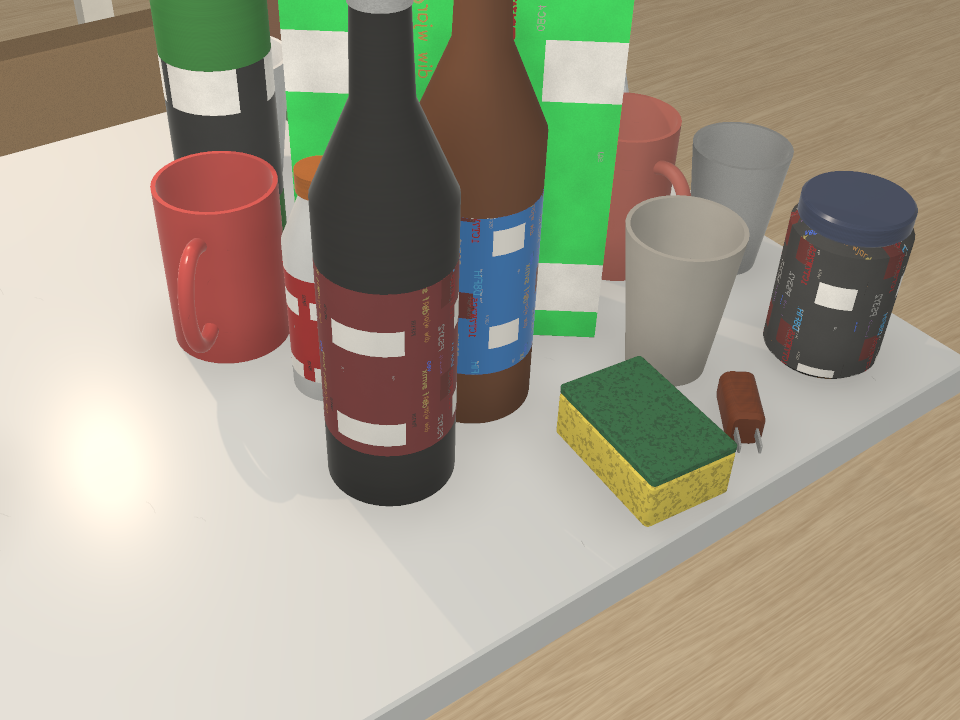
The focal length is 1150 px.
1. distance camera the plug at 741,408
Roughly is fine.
About 70 centimeters.
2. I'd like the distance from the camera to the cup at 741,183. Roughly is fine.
Maybe 79 centimeters.
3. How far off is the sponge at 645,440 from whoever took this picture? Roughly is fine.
Around 65 centimeters.
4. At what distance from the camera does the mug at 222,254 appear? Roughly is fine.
70 centimeters or so.
